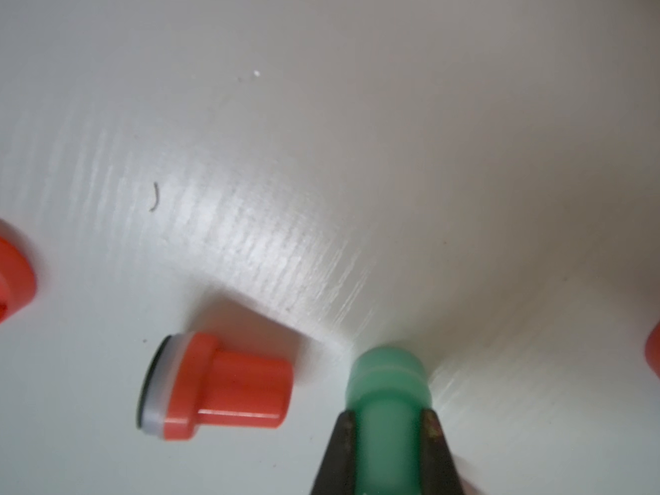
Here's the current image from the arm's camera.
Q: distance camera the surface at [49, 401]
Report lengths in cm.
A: About 12.2 cm
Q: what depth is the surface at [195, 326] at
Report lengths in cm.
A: About 10.5 cm
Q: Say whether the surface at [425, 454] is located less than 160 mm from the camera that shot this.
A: Yes
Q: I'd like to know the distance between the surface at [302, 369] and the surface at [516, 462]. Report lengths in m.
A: About 0.085 m
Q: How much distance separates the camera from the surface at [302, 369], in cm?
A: About 10.8 cm
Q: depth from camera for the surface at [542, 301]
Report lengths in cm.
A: About 8.7 cm
